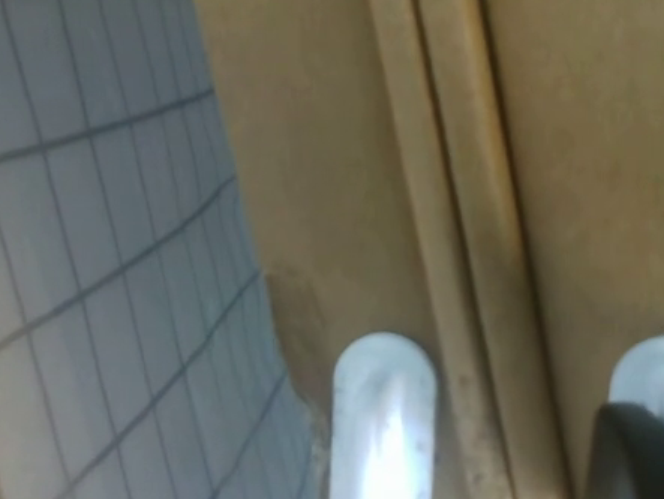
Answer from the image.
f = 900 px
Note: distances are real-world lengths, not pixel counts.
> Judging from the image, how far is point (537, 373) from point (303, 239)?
3.8 cm.
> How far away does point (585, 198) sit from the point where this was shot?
11.7 cm.
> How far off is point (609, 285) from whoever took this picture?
11.8 cm.
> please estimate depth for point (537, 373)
12.5 cm.
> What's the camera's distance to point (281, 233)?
13.3 cm.
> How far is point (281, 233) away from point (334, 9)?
3.3 cm.
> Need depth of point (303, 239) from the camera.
13.2 cm.
